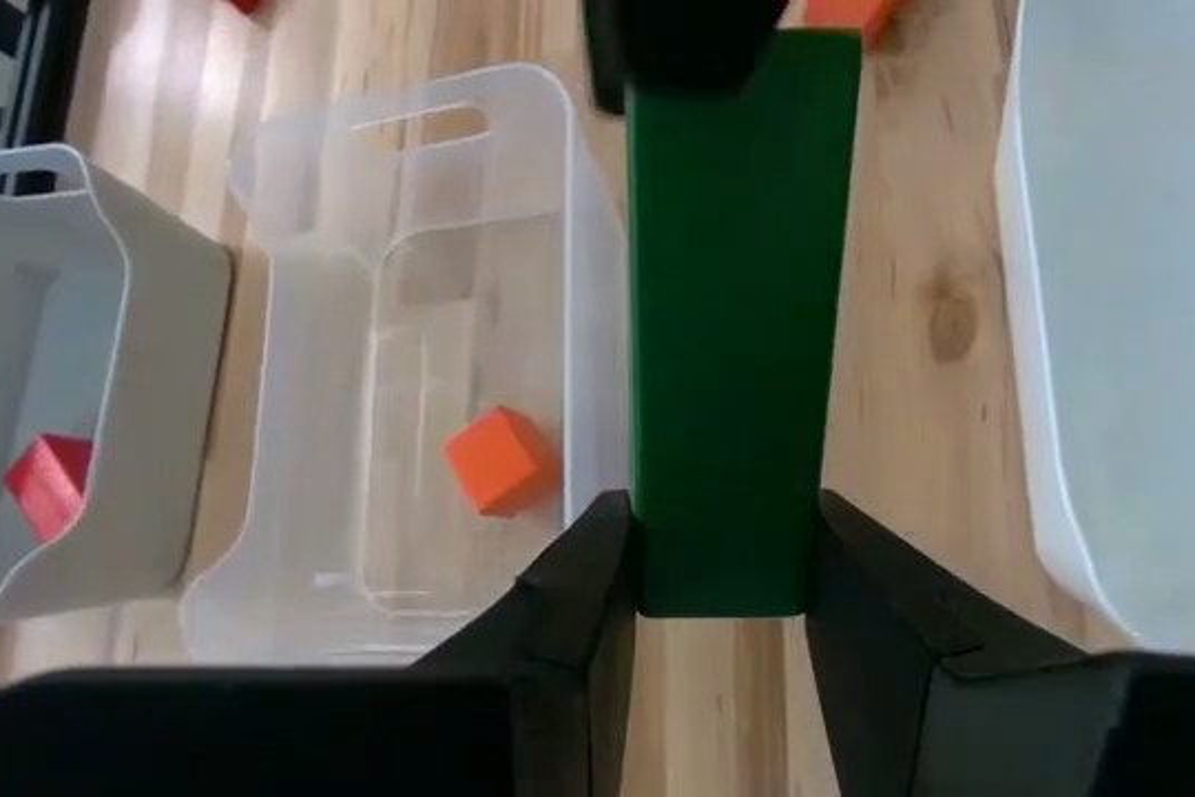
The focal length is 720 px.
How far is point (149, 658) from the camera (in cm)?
32.7
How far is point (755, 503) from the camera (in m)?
0.091
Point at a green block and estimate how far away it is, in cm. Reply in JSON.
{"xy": [740, 158], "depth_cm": 7.8}
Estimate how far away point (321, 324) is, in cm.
33.7
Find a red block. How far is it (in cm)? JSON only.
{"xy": [45, 479], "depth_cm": 32.3}
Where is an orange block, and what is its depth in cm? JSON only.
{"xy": [503, 457], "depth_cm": 26.3}
